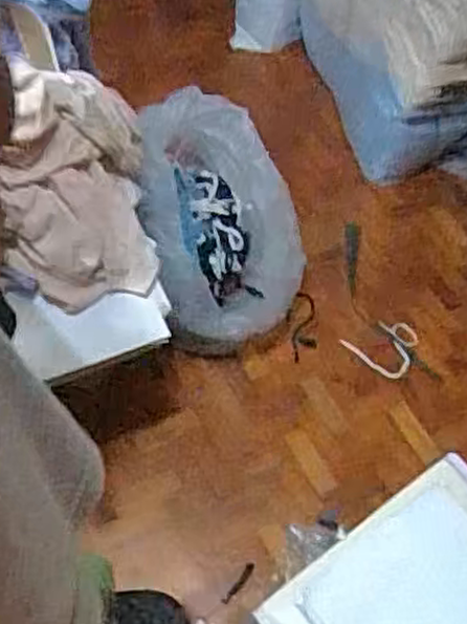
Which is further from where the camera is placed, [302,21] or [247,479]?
[302,21]

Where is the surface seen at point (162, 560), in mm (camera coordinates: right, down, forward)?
(-129, 444, 1346)

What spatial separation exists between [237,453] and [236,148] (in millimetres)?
618

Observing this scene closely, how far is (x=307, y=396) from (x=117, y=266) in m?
0.565

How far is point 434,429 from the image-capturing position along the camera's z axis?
1496 mm

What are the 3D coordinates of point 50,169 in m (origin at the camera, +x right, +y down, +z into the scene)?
(-0.270, -0.210, 1.082)

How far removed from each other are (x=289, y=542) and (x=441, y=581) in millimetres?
465

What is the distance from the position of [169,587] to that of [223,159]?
2.722 ft

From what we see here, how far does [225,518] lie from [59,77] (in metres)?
0.834

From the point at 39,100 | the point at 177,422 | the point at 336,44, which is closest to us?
the point at 39,100

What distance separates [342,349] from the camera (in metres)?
1.617

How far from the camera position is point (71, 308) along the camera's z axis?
1.141 metres

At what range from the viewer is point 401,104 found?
1.738 metres

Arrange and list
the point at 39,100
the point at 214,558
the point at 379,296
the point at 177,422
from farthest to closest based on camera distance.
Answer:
the point at 379,296 > the point at 177,422 > the point at 214,558 > the point at 39,100

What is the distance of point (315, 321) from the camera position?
1.645 meters

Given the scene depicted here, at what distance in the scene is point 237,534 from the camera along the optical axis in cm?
137.9

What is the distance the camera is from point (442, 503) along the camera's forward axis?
1.004 meters

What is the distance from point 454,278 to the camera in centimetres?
171.6

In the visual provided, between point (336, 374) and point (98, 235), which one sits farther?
point (336, 374)

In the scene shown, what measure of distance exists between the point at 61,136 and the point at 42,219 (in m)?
0.126

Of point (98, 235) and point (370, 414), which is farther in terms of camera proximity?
point (370, 414)

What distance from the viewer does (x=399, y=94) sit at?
5.707 feet

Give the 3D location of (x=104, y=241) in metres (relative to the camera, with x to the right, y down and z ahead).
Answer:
(-0.204, -0.111, 1.158)
